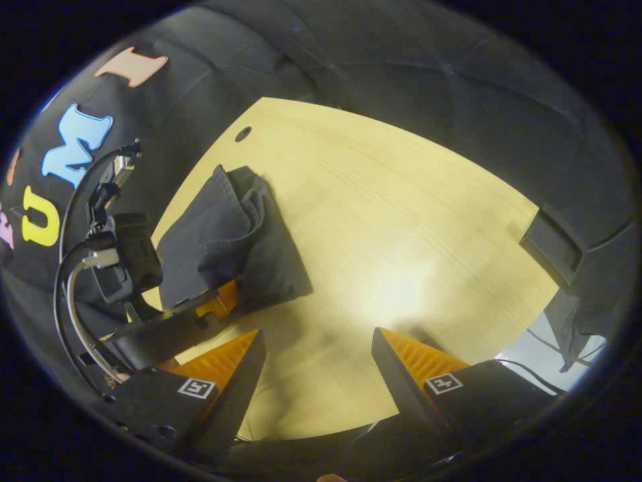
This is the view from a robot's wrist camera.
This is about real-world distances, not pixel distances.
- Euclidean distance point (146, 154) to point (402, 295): 90.2 cm.
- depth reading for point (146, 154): 53.2 cm.
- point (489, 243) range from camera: 15.8 cm.
